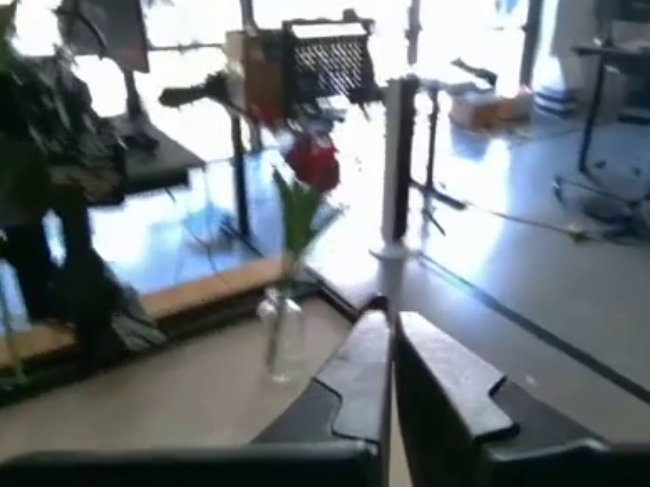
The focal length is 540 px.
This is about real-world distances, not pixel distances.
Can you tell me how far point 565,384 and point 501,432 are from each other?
7.096ft

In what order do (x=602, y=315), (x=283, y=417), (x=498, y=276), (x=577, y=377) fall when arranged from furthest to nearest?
1. (x=498, y=276)
2. (x=602, y=315)
3. (x=577, y=377)
4. (x=283, y=417)

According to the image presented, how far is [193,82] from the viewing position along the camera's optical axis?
2.795 m

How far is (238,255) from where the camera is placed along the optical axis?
9.562 ft

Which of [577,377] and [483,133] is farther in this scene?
[483,133]

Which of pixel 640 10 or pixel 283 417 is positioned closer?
pixel 283 417

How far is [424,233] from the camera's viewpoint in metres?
3.141

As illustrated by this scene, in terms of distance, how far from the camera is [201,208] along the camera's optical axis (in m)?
3.443

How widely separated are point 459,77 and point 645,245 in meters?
1.405

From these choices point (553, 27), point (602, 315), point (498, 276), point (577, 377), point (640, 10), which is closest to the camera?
point (577, 377)

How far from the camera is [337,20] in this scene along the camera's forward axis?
245.3 centimetres

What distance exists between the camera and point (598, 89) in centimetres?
351.6

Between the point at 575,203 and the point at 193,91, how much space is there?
97.50 inches

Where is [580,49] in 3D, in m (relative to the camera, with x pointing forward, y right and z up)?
(3.112, 1.506, 1.143)

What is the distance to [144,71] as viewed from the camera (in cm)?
112.9

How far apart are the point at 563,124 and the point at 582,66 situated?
58.3 cm

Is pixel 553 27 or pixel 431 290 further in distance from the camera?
pixel 553 27

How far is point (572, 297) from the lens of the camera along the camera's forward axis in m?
2.501

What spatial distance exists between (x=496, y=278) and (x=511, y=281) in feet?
0.246

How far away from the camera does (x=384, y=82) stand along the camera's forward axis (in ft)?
9.017

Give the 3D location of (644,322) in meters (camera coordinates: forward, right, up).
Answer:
(2.306, 1.398, -0.345)

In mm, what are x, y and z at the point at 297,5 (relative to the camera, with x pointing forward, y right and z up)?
(3861, -191, 1694)

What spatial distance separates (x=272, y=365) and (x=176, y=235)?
2.512m
